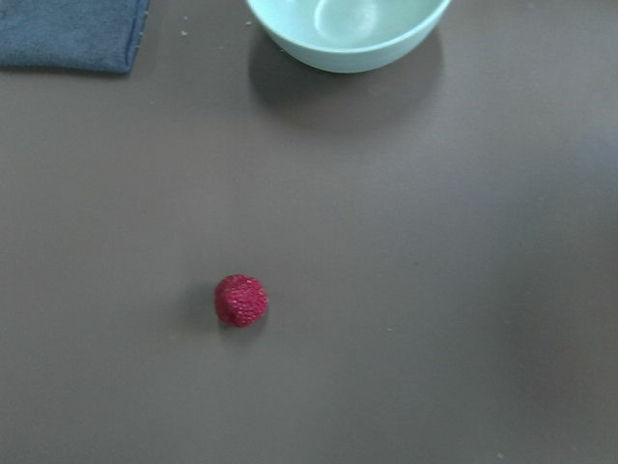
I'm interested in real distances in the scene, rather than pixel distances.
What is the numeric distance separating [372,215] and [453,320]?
0.081 meters

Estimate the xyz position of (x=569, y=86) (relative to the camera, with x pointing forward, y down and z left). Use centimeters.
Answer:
(29.1, -9.4, -16.9)

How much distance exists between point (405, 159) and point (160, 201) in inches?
6.59

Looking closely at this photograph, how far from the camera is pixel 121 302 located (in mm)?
293

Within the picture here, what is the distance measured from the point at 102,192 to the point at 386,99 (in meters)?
0.207

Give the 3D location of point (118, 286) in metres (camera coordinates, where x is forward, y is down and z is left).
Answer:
(0.295, 0.037, 0.127)

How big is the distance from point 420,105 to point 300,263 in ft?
0.436

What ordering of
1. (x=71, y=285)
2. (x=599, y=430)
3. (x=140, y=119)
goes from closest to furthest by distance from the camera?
(x=599, y=430), (x=71, y=285), (x=140, y=119)

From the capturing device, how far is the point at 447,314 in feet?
0.877

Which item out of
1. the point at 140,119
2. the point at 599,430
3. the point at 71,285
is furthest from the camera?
the point at 140,119

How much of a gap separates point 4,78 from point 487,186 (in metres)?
0.368

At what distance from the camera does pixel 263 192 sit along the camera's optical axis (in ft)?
0.981

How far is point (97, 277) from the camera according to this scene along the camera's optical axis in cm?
29.8

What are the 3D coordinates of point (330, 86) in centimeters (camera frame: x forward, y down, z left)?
(31.2, -10.0, -1.4)

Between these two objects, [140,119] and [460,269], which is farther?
[140,119]

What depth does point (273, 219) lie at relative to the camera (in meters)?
0.294

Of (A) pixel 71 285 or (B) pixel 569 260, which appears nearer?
(B) pixel 569 260

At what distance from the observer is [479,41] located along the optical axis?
0.306 meters

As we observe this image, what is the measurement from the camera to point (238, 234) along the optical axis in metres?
0.294

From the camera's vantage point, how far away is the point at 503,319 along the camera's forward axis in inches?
10.35

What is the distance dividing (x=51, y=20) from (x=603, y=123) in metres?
0.399

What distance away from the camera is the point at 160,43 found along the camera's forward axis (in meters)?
0.337
